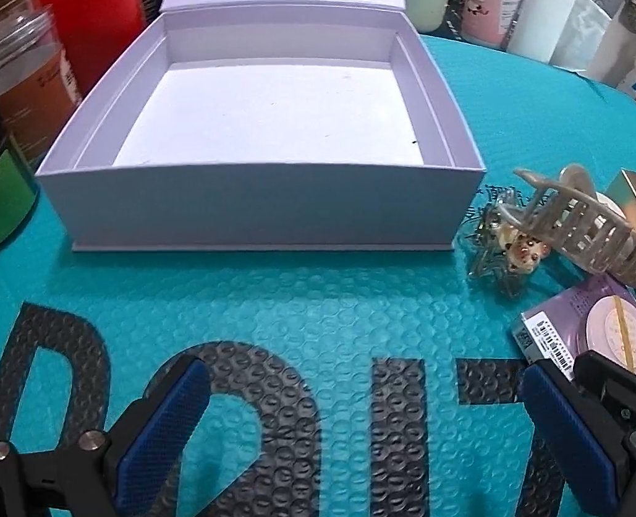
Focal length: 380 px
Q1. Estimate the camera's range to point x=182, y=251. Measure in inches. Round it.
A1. 8 in.

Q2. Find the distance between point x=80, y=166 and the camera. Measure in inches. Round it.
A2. 7 in.

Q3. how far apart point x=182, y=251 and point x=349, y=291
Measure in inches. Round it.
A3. 4 in.

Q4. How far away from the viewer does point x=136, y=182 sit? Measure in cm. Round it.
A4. 16 cm.

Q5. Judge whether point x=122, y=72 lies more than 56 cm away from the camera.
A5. No.

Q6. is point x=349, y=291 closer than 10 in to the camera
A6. Yes.

